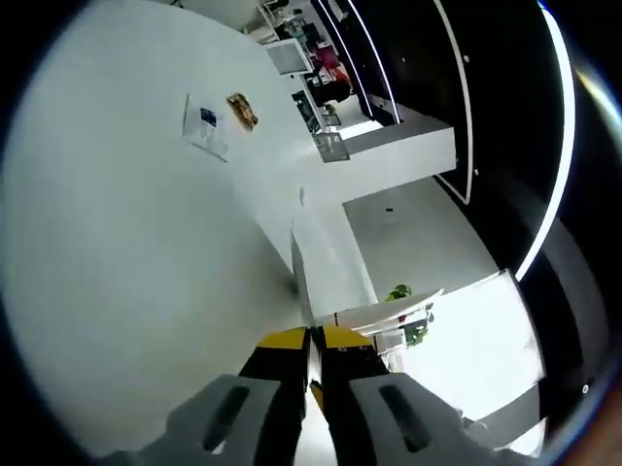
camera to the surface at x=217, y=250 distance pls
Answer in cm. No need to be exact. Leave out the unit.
15

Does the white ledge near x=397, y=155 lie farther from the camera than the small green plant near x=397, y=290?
yes

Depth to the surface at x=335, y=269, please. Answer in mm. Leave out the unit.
503

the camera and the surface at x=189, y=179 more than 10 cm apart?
yes

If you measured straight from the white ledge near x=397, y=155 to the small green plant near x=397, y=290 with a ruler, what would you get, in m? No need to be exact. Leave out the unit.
2.22

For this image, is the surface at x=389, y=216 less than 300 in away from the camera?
yes

